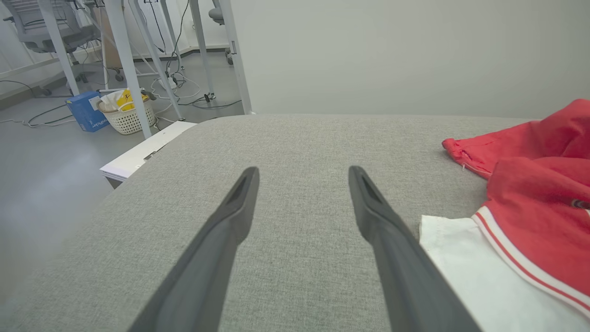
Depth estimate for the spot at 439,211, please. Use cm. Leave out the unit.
21.5
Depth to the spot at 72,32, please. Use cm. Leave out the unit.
180.1
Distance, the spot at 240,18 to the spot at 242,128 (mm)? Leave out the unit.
365
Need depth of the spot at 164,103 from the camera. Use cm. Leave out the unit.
158.3
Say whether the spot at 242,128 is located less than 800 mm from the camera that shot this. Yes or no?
Yes.
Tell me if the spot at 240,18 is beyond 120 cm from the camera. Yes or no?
No.
